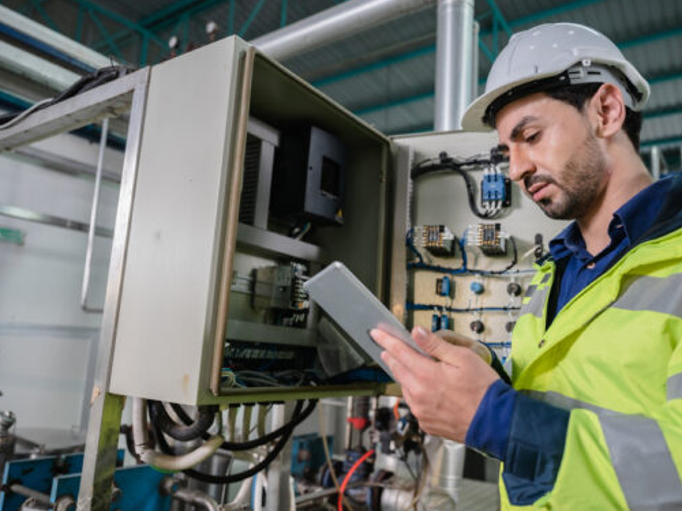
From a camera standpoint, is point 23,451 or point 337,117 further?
point 23,451

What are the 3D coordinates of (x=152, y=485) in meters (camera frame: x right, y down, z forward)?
(-0.50, 0.61, 1.37)

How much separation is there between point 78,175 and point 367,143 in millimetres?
2675

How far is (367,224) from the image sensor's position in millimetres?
1706

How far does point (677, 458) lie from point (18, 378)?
3.78 m

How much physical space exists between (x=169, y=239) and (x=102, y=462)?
48 centimetres

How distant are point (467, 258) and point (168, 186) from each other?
96 centimetres

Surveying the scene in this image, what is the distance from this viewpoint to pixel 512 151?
3.02ft

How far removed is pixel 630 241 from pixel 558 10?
12.3 ft

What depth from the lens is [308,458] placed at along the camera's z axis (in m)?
2.29

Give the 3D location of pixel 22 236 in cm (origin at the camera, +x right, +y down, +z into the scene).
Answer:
(-206, -12, 336)

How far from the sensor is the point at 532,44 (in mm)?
946

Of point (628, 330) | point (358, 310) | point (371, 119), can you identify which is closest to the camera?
point (628, 330)

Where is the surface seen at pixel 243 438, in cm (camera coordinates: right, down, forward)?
(-28, 53, 148)

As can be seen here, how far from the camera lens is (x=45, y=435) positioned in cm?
267

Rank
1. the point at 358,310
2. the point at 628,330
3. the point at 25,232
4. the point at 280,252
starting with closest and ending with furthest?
1. the point at 628,330
2. the point at 358,310
3. the point at 280,252
4. the point at 25,232

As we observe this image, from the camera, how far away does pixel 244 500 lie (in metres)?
1.66

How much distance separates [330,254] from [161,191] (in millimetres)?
724

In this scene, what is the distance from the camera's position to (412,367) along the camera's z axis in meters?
0.64

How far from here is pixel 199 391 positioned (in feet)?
3.22

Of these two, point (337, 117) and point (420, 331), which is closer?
point (420, 331)

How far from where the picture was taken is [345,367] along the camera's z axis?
1428 millimetres

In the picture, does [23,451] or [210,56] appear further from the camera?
[23,451]
